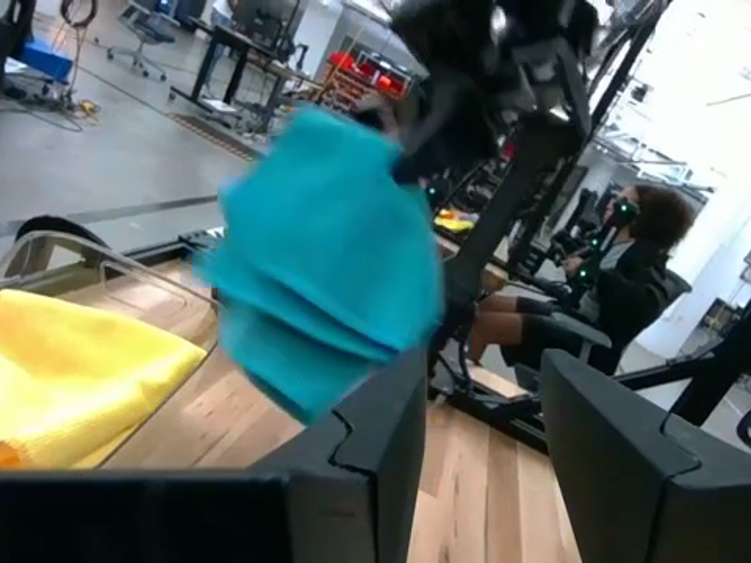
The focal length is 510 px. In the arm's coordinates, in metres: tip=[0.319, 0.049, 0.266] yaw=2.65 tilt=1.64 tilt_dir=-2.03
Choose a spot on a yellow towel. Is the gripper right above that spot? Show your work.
Yellow towel: at (69, 369)
Going straight down, the gripper lands: below the picture
Gap right in the picture ≈ -0.193 m
Gap up in the picture ≈ 0.214 m
Picture right, in the arm's axes = (cos(yaw), sin(yaw)) = (cos(2.65), sin(2.65)) = (-0.882, 0.472)
Picture up, in the arm's axes = (-sin(yaw), cos(yaw)) = (-0.472, -0.882)
Move = gap right · picture right + gap up · picture up = -0.193 · (-0.882, 0.472) + 0.214 · (-0.472, -0.882) = (0.069, -0.280) m
New position = tip + move = (0.319, 0.049) + (0.069, -0.280) = (0.388, -0.231) m
Length of the move = √(0.069² + (-0.280)²) = 0.288 m
Lined up (within 0.02 m)? 0.288 ≥ 0.02, so no
